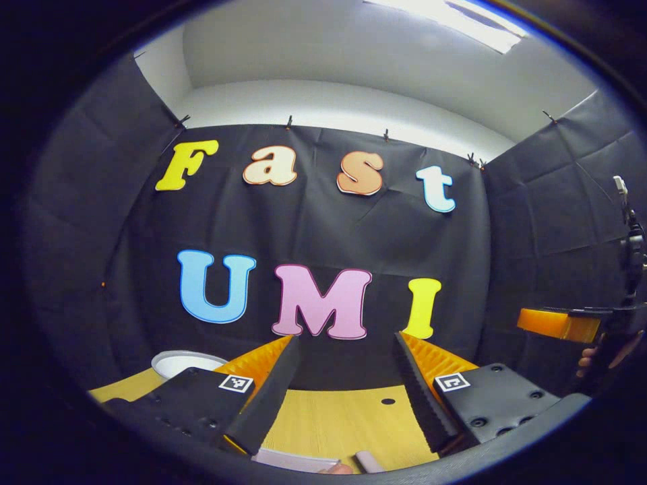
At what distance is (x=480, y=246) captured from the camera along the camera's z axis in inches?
25.01

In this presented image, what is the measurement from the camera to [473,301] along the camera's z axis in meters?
0.596

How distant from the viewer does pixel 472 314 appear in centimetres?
58.5

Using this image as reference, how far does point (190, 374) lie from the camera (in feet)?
0.204

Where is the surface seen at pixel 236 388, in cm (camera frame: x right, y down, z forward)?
(-3.5, 6.3, 6.0)

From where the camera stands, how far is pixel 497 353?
45.6 centimetres

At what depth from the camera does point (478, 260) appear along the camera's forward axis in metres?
0.629

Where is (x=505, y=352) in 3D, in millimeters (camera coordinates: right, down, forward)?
(599, 423, 430)

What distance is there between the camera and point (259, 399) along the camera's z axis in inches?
2.28

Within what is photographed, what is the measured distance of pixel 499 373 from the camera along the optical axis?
0.159ft

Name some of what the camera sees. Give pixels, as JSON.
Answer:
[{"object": "pale lilac dustpan", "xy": [294, 461]}, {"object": "white ribbed bin", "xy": [185, 361]}, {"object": "yellow wooden table", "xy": [331, 425]}, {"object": "lilac broom", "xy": [368, 461]}]
